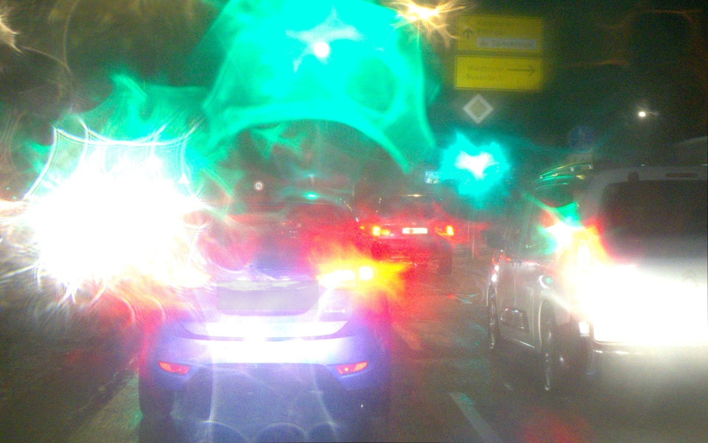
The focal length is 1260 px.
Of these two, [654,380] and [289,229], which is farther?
[654,380]

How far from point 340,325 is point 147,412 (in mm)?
1323

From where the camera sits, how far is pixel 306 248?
26.2ft

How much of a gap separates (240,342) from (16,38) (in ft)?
7.85

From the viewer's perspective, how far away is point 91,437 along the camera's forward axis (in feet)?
26.1

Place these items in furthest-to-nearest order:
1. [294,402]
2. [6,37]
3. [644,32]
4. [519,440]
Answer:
[644,32], [519,440], [294,402], [6,37]

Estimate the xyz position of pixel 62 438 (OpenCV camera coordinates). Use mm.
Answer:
(-1812, 1377, 7916)

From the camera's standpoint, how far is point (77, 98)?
47.7 meters

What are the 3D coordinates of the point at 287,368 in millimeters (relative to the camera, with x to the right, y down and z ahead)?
(-401, 938, 7856)

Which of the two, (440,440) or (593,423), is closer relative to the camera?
(440,440)

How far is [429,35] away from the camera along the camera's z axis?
32.6m

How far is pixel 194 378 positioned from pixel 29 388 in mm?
2002

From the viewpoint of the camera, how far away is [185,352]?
7.91 meters

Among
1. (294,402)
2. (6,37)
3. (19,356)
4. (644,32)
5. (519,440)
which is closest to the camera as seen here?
(6,37)

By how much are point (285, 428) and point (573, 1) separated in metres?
26.1

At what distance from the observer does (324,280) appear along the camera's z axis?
26.1 ft

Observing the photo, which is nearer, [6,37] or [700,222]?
[6,37]

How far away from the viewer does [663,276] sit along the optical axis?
8831 mm

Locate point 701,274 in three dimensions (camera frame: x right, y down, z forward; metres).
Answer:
(2.46, 0.40, 8.87)

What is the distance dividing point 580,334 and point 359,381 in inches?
71.6

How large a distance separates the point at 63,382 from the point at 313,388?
2.60m

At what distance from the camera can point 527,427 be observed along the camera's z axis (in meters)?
8.61

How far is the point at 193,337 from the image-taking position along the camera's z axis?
26.0 ft
